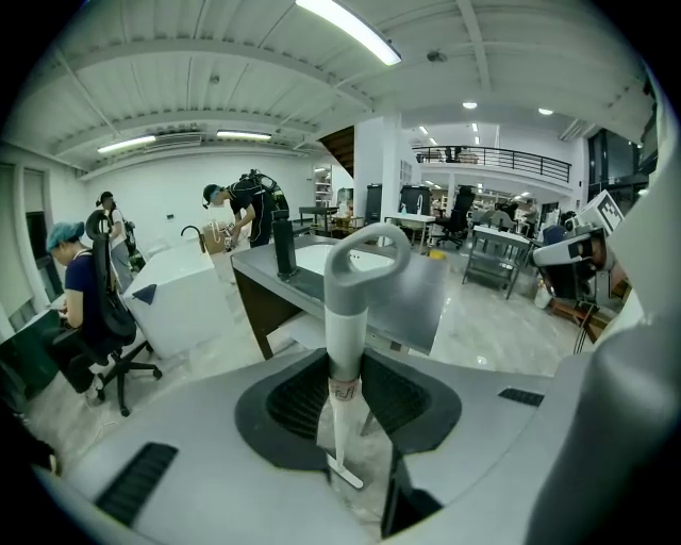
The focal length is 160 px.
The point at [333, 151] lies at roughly three hundred ninety centimetres from the camera.
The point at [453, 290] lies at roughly one hundred eighty-one centimetres from the camera.
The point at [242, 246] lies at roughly three hundred sixty-four centimetres from the camera.
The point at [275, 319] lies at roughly ninety-four centimetres from the camera.
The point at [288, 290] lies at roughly forty centimetres from the camera.
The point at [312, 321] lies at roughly one hundred five centimetres from the camera.
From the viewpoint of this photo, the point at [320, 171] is four hundred sixty-four centimetres away.
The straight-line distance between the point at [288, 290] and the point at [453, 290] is two hundred eleven centimetres.
